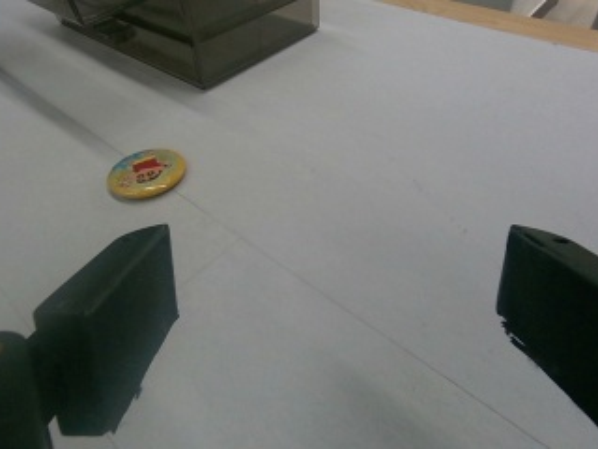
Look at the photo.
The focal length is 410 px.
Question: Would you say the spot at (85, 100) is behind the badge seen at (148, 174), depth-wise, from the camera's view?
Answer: Yes.

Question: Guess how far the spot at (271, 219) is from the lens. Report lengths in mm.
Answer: About 207 mm.

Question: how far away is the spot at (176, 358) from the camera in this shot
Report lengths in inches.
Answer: About 6 in.

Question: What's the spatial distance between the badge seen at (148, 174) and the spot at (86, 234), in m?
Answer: About 0.05 m.

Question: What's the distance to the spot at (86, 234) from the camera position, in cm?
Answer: About 21 cm.

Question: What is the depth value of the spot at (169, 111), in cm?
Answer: About 28 cm.

